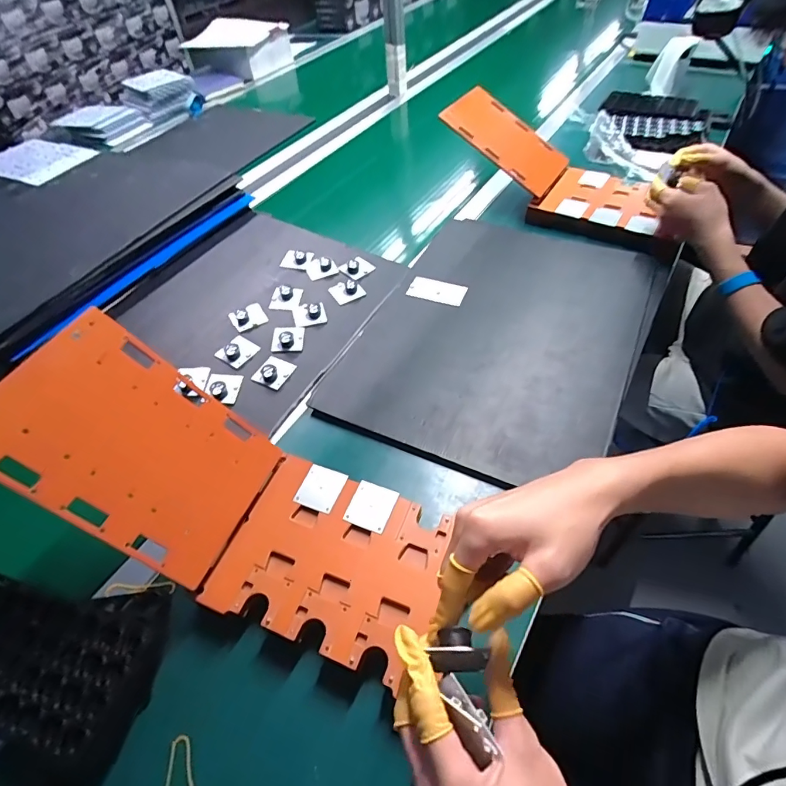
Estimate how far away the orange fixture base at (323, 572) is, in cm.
46.5
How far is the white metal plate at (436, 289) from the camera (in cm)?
74.1
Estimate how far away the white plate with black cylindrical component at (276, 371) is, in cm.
64.2
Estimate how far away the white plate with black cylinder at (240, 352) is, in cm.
66.6
